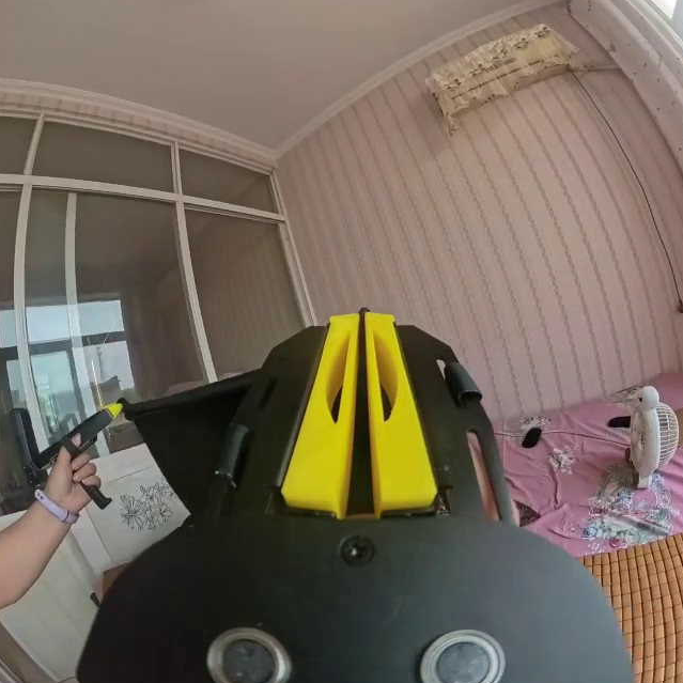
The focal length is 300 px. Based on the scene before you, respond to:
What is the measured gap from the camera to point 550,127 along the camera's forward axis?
4.462 ft

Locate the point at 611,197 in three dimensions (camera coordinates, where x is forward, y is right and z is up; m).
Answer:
(1.257, 1.702, 0.870)

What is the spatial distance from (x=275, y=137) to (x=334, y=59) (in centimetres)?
96.1

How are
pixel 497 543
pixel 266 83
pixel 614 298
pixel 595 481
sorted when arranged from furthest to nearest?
pixel 266 83 → pixel 614 298 → pixel 595 481 → pixel 497 543

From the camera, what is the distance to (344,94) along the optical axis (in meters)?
2.045

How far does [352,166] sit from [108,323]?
2132 millimetres

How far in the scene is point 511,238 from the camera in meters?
1.686

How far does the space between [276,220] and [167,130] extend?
4.041ft

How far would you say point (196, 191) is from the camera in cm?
199.3

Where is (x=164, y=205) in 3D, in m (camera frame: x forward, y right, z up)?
(1.790, -1.284, 0.938)

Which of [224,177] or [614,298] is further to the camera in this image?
[224,177]

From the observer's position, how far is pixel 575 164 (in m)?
1.337

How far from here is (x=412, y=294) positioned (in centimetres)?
215.1

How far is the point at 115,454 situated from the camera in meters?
1.213

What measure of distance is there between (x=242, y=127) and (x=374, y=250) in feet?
5.300

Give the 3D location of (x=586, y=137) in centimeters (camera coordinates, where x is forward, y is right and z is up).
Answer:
(124.7, 160.1, 130.2)

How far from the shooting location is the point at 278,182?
266.0 centimetres

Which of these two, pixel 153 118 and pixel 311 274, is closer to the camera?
pixel 153 118

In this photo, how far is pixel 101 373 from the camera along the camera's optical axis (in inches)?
54.80

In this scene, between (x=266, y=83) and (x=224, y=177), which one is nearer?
(x=266, y=83)

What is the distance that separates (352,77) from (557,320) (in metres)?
2.437

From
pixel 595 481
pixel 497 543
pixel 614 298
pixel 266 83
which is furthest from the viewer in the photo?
pixel 266 83

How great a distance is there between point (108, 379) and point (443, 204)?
2418 millimetres
